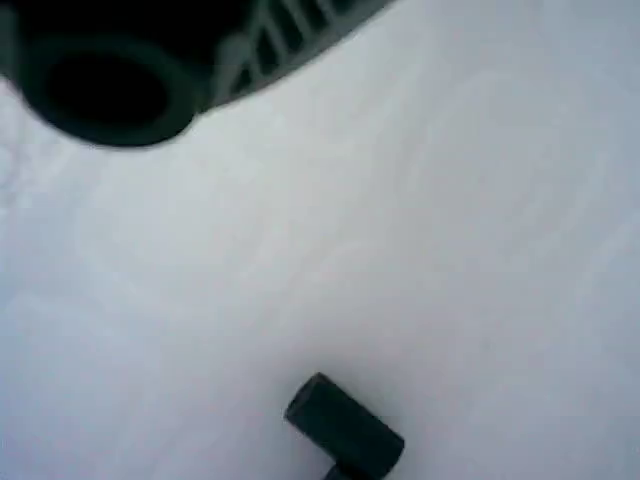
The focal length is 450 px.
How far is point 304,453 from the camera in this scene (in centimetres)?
28.7

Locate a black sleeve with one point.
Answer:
(100, 89)

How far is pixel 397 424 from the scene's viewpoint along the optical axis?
0.298 meters
